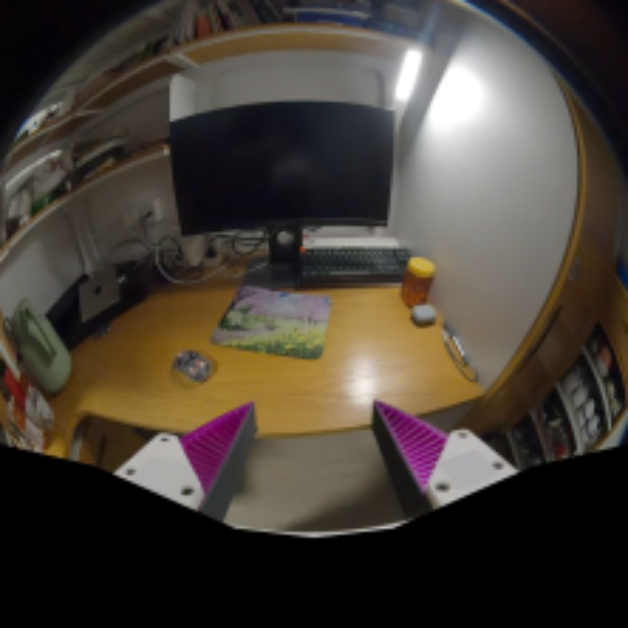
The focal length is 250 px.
Q: How much farther away does the keyboard located at column 352, row 267 sit than the colourful mouse mat located at column 275, row 323? Tell me briefly.
A: By about 10.8 centimetres.
Q: How much farther away does the point at column 445, row 422 sit than the dark monitor located at column 281, row 162? Tell me briefly.
A: By about 17.2 centimetres.
Q: How much farther away does the point at column 224, row 250 sit than the wooden desk located at column 338, row 386? Tell me briefly.
A: By about 36.3 centimetres.
Q: How much farther away does the point at column 222, row 272 sit than the point at column 287, row 103? Tell me briefly.
A: By about 37.2 centimetres.
Q: Which is farther away in this picture, the point at column 315, row 103 or the point at column 338, row 205? Tell me briefly.
A: I think the point at column 338, row 205.
